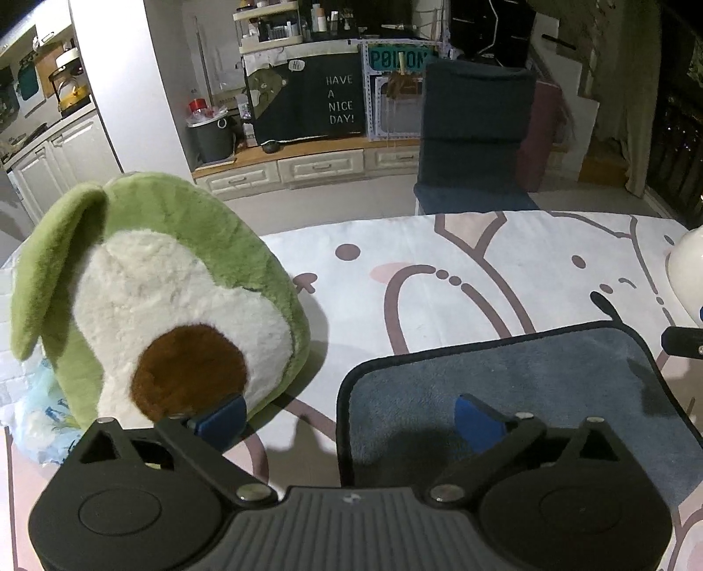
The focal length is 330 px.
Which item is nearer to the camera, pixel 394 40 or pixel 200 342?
pixel 200 342

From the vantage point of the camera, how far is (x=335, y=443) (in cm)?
21.3

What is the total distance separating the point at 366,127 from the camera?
162.7 centimetres

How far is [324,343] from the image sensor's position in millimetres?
263

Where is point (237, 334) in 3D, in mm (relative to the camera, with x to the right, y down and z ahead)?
(-63, 8, 178)

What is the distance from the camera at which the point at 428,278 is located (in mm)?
299

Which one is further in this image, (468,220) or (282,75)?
(282,75)

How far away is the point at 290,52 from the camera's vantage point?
1.24 metres

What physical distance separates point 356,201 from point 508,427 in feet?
5.73

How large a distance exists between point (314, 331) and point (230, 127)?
187.2 centimetres

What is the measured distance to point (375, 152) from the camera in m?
1.70

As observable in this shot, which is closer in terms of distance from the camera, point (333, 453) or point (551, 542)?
point (551, 542)

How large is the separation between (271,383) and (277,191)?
1.85m

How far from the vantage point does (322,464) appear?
205 mm

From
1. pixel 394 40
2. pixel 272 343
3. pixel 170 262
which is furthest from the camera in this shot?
pixel 394 40

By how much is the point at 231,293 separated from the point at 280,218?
62.87 inches

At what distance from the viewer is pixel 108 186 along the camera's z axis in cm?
14.5

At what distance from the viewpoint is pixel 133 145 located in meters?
1.38

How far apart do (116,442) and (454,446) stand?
0.621 ft

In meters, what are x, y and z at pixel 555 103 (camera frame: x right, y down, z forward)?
(1.107, -1.175, 1.216)

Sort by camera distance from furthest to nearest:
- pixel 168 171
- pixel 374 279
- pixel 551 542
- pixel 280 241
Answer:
pixel 168 171 > pixel 280 241 > pixel 374 279 > pixel 551 542

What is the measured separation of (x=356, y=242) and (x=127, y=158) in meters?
1.93

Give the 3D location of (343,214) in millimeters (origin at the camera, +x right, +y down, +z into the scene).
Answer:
(-34, -550, 1635)
